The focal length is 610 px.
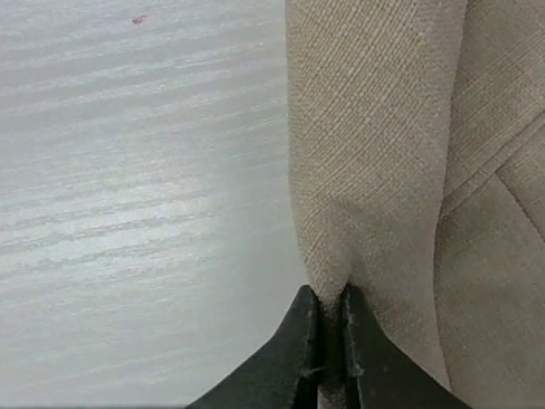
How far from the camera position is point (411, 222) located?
146 mm

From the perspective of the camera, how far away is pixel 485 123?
149 millimetres

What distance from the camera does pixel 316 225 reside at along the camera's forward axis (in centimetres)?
14.7

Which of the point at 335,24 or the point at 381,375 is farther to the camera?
the point at 335,24

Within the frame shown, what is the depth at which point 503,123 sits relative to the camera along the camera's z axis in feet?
0.49

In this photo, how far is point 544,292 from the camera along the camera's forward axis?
0.521 ft

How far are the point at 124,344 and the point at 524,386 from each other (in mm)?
112

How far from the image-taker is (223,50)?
0.495 feet

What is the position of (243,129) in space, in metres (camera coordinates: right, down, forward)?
(-0.007, -0.019, 0.154)

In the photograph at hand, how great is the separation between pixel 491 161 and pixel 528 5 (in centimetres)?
3.9

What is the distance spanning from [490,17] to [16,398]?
0.16 meters

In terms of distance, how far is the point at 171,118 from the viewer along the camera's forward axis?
0.507 feet

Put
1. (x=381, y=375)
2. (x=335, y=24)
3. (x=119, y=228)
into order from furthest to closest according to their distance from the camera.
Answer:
(x=119, y=228) > (x=335, y=24) > (x=381, y=375)

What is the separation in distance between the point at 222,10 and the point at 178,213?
5.1cm

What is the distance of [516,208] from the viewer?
0.15m

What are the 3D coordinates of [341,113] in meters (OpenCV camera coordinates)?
(0.016, -0.021, 0.141)

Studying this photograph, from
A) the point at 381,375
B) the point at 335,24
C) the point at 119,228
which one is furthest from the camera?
the point at 119,228

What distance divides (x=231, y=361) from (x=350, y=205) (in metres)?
0.06

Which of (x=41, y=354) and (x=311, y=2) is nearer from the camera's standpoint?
(x=311, y=2)

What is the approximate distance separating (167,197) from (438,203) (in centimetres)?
6.9

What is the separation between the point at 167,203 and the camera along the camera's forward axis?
0.16 m

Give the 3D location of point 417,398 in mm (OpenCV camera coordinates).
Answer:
(21, 28, 84)

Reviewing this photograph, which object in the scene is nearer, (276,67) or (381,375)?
(381,375)
